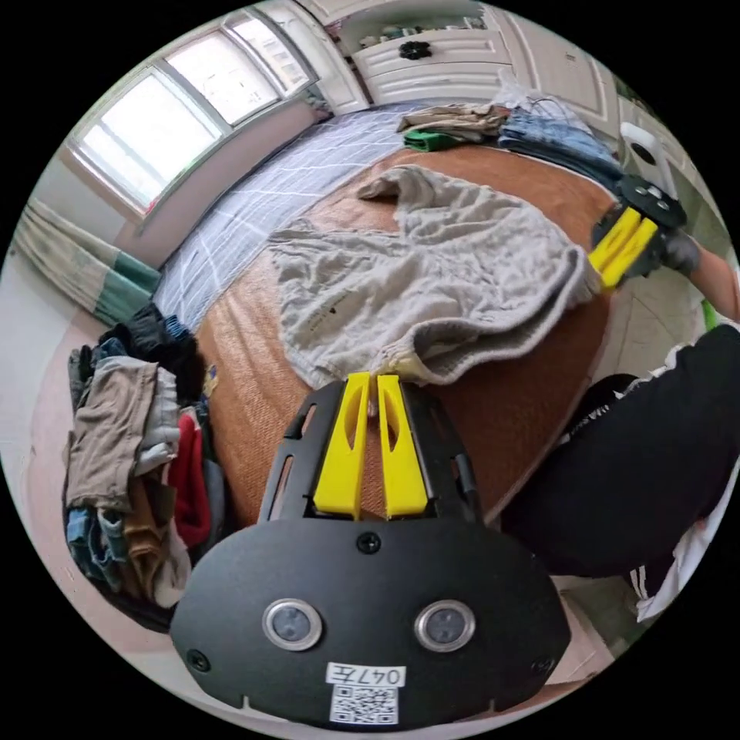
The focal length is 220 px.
Estimate the camera's range to the surface at (x=274, y=430). (Unit: inches) Number only.
26.2
what depth is the surface at (x=245, y=405) at
(Unit: inches) Number only.
29.2
Need depth of the surface at (x=186, y=462) from the camera. (Unit: inches) Number only.
20.3
how far away is the surface at (x=469, y=432) from the camera in this shot
(Unit: inches) Number only.
19.3
Check the photo: how much farther is the surface at (x=237, y=215) than the surface at (x=486, y=452)? (Unit: inches) Number only.
51.6
In three-dimensional space, how far apart are the surface at (x=237, y=215) and the surface at (x=274, y=430)? (Unit: inches) Number only.
102.4
